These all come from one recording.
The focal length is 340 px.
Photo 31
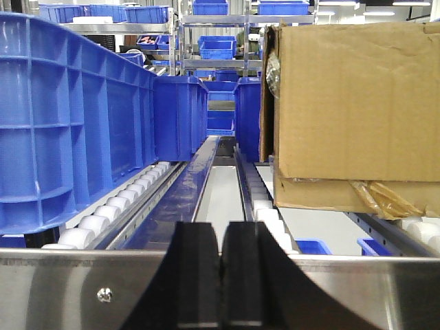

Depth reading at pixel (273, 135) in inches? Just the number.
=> 15.9
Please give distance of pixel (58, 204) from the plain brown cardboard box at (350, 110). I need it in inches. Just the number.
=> 11.1
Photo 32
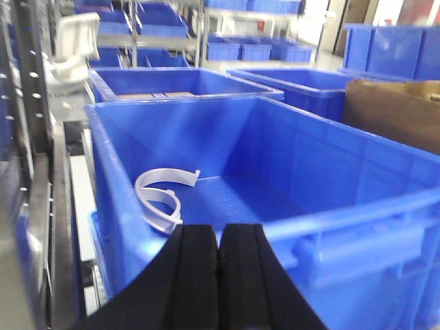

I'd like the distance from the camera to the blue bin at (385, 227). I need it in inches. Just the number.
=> 10.2
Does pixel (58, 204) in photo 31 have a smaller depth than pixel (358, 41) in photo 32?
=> yes
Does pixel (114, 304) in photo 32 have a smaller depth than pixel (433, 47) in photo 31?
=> yes
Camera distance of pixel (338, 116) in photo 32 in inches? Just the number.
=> 30.4
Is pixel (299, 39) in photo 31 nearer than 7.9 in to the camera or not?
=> no
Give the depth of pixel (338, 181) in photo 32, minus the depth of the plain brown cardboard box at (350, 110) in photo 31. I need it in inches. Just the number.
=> 5.1
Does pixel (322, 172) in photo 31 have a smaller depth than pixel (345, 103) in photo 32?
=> yes
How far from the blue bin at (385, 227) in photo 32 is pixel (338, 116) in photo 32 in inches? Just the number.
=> 21.7
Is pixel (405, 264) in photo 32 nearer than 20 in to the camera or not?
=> yes
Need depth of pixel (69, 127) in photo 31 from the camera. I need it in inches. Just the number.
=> 11.5
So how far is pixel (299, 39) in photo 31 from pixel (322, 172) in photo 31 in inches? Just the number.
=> 5.3
